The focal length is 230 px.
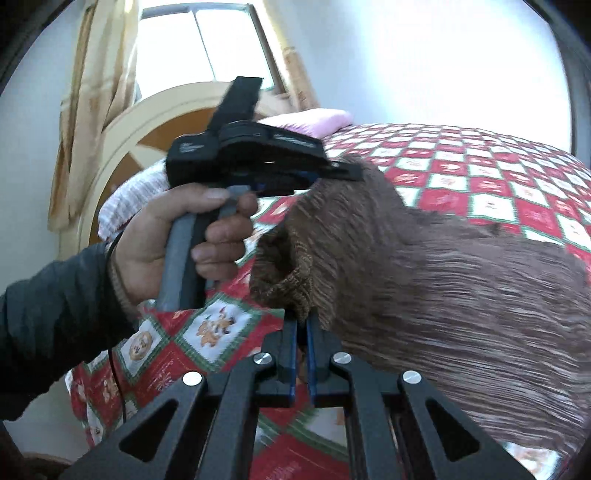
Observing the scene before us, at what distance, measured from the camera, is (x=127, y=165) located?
0.757m

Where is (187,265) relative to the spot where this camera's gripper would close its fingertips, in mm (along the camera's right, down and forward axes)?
(-74, -28, 8)

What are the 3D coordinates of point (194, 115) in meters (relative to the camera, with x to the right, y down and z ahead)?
(-0.532, -0.711, 0.925)

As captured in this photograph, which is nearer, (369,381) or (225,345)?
(369,381)

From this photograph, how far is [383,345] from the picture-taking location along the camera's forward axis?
15.1cm

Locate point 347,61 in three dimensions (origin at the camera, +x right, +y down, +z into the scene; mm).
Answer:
(362, -1407, 1183)

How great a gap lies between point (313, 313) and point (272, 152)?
9.4cm

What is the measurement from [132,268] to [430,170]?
0.503 metres

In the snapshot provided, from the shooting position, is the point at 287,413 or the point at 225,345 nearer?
the point at 287,413

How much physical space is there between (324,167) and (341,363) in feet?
0.400

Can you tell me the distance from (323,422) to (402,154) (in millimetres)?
576

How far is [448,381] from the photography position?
10.9 centimetres

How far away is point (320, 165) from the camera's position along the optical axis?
0.471 feet

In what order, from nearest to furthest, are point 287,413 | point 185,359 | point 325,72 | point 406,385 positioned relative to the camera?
point 406,385, point 287,413, point 185,359, point 325,72

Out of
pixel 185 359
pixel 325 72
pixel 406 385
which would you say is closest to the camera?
pixel 406 385

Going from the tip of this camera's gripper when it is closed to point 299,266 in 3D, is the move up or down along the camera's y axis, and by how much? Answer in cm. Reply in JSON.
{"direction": "up", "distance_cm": 3.0}

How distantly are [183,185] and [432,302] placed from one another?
0.208m

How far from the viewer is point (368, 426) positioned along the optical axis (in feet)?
0.148

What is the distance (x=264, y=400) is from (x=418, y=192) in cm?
36.6

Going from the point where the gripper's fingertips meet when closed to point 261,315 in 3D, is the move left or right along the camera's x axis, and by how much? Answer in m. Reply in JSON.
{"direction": "left", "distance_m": 0.036}

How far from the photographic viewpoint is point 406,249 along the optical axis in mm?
213

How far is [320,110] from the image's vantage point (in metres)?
0.977

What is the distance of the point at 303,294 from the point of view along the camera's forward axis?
11.4 centimetres

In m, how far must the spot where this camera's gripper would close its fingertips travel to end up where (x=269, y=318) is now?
0.085

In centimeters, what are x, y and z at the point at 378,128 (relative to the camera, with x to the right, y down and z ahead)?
(35.5, -55.2, 85.1)

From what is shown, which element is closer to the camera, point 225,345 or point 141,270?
point 141,270

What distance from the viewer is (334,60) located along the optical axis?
1212mm
